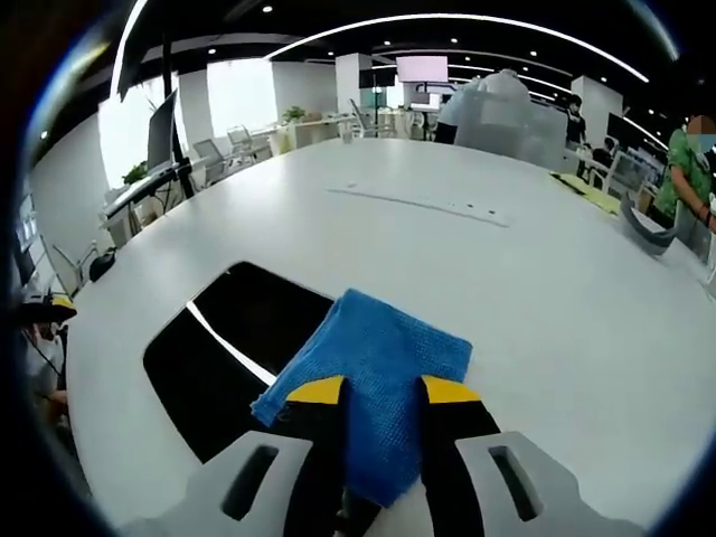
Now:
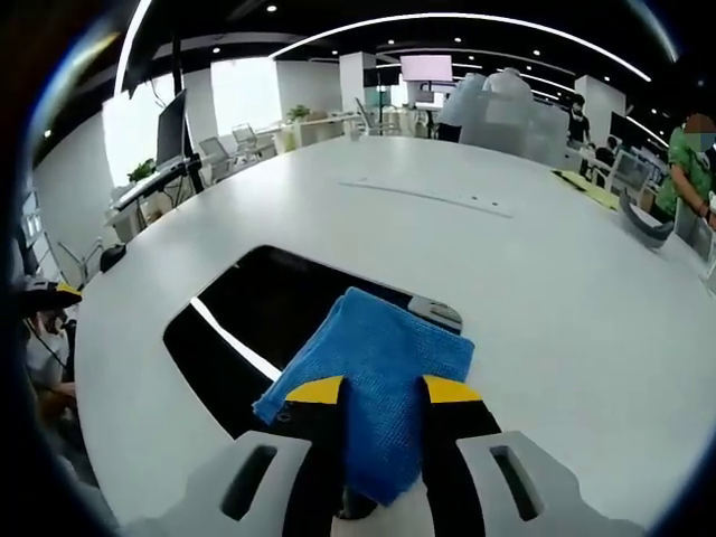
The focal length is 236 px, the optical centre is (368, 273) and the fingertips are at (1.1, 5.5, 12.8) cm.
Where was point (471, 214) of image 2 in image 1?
[465, 222]
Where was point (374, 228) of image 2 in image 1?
[362, 241]
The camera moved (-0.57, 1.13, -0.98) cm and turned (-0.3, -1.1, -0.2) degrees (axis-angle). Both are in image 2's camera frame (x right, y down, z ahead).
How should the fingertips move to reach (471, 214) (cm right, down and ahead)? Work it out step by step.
Match in image 1: (465, 222)
Lens distortion: small
With the camera's turn undone = (465, 222) rotated by (0.3, 1.1, 0.2) degrees = (471, 221)
Shift in y = 221 - 214 = 7 px, too small to triangulate
Depth by eye ≈ 30.5 cm
Right of the camera ≈ 14.6 cm
Down from the camera ≈ -8.5 cm
From the fingertips = (right, down, depth) - fingertips = (14.6, -8.5, 30.5) - (1.1, 5.5, 12.8) = (13.5, -14.0, 17.7) cm
Between the fingers? no
